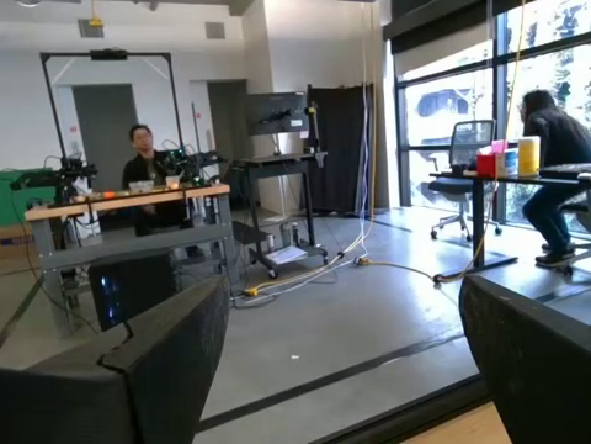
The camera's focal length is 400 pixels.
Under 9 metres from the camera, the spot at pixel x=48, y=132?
yep
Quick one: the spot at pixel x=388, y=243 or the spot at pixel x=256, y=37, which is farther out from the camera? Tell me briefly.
The spot at pixel x=256, y=37, I'd say.
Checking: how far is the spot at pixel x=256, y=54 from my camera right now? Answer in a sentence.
It's roughly 4.33 metres from the lens.
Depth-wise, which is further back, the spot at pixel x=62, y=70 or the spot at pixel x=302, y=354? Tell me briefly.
Looks like the spot at pixel x=62, y=70.
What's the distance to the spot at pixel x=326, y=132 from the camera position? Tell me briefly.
4.29 metres.
